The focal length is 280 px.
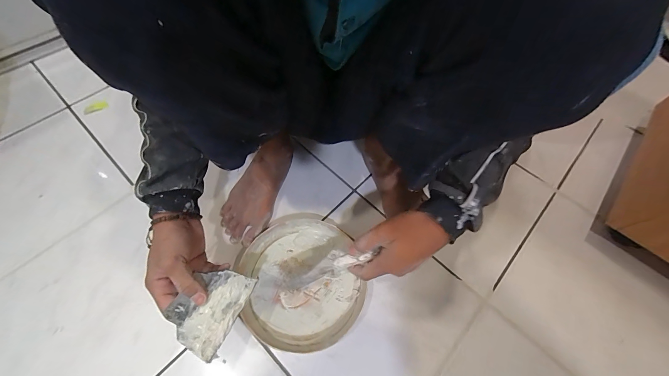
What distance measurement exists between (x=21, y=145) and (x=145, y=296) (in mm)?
444

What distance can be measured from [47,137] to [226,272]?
21.84 inches

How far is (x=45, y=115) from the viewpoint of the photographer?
624 mm

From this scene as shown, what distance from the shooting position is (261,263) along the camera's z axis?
489 mm

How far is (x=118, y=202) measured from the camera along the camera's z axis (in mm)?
539

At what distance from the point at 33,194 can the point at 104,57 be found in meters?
0.543

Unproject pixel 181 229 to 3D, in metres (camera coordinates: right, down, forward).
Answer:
(-0.195, 0.053, 0.359)

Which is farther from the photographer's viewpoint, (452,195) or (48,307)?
(48,307)

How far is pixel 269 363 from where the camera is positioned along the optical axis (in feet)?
1.393

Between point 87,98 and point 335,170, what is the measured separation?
590mm

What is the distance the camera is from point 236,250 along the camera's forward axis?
502 millimetres

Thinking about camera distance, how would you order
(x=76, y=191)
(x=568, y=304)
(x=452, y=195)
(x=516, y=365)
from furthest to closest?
(x=76, y=191)
(x=568, y=304)
(x=516, y=365)
(x=452, y=195)

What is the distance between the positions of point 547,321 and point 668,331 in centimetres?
20.5

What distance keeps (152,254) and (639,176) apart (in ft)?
2.531

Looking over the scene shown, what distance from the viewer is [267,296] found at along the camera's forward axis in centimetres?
46.4

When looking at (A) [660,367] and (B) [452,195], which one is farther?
(A) [660,367]

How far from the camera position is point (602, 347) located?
45.2 cm

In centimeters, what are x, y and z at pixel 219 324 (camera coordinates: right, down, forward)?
(-14.4, 17.1, 35.2)

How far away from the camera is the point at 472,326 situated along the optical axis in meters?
0.458

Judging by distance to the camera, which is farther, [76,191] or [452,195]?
[76,191]

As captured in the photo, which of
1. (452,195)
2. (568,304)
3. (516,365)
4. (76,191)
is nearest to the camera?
(452,195)

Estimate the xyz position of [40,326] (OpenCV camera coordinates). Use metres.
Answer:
(-0.446, 0.210, 0.428)

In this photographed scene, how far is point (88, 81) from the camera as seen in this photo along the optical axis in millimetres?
658
